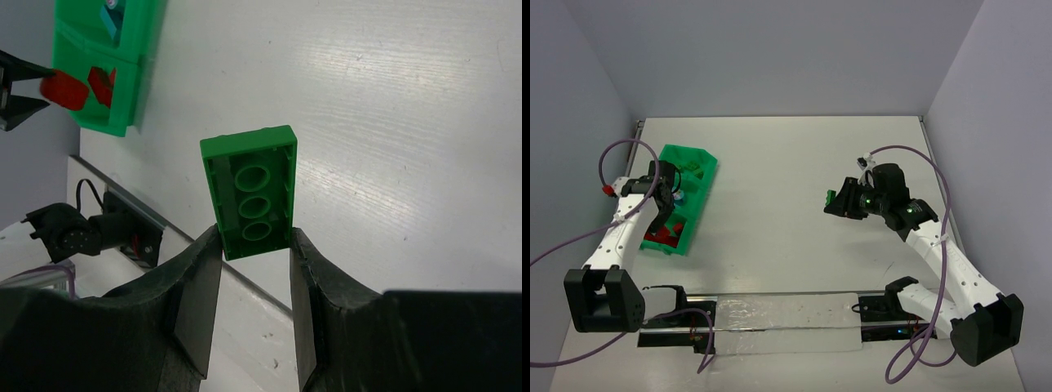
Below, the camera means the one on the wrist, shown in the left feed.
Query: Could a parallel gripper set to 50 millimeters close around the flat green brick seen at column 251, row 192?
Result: Yes
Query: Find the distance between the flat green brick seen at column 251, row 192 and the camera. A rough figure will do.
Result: ~118 millimeters
